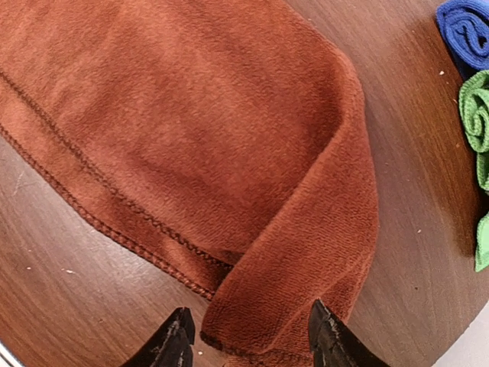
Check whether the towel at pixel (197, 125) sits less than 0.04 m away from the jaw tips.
No

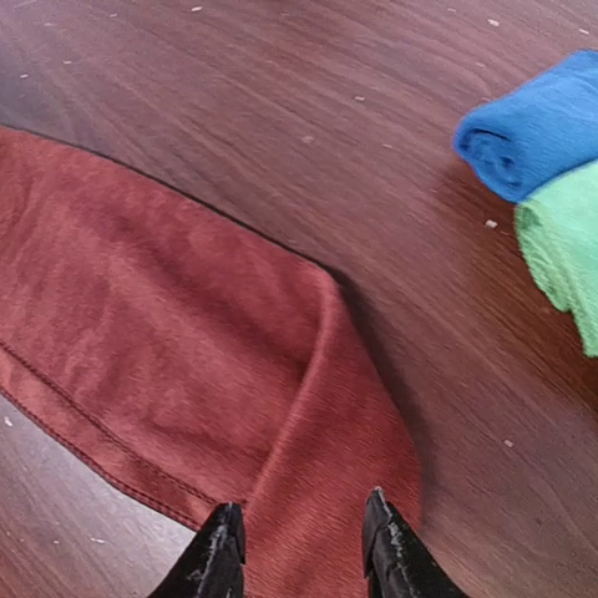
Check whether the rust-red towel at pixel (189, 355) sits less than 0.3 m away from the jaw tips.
Yes

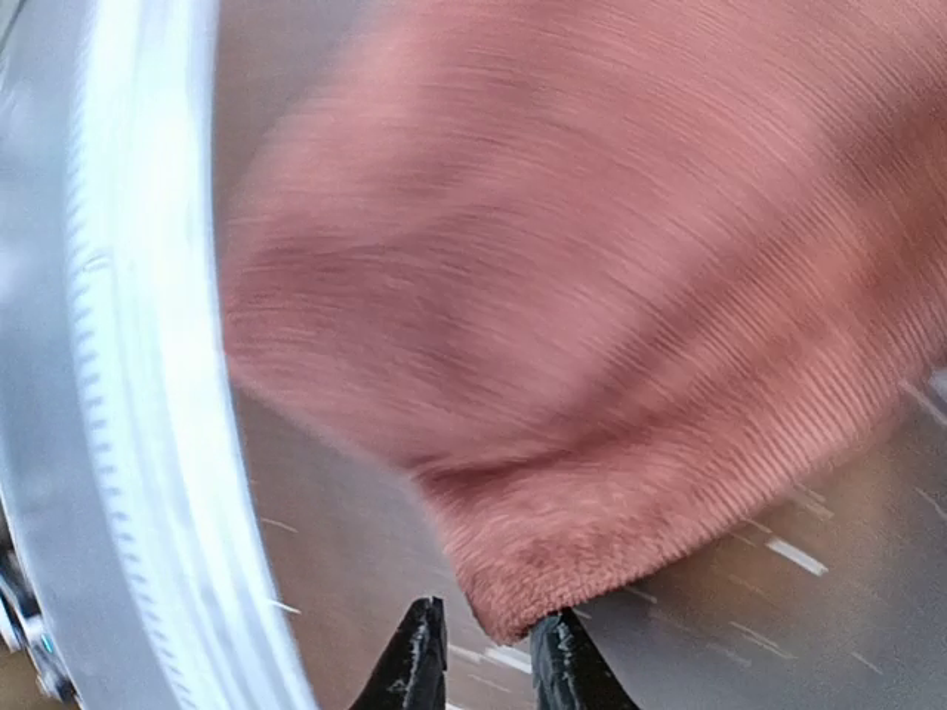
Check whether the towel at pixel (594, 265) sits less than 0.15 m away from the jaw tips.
Yes

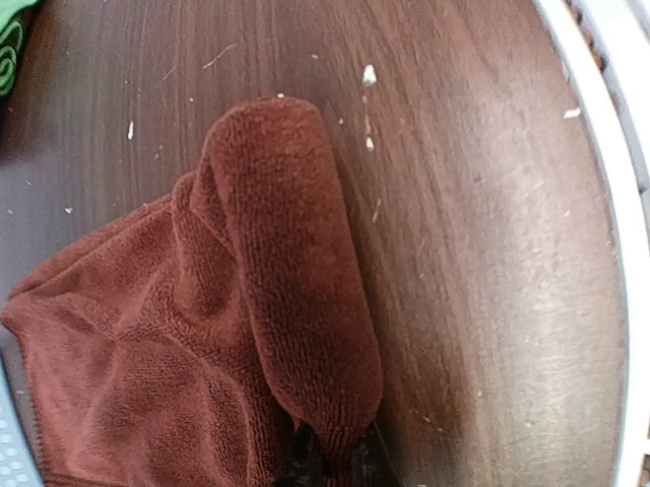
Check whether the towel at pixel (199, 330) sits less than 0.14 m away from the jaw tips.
Yes

